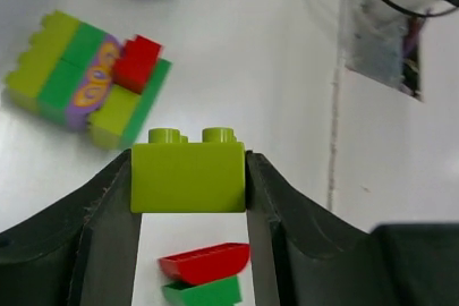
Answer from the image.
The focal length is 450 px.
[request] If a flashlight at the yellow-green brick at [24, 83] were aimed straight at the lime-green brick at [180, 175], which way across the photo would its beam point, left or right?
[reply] right
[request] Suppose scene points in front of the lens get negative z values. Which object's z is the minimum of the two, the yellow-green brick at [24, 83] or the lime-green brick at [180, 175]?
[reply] the yellow-green brick
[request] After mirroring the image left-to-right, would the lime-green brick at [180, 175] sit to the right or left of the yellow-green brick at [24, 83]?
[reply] left
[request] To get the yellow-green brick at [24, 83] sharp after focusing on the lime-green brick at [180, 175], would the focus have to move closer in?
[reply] no
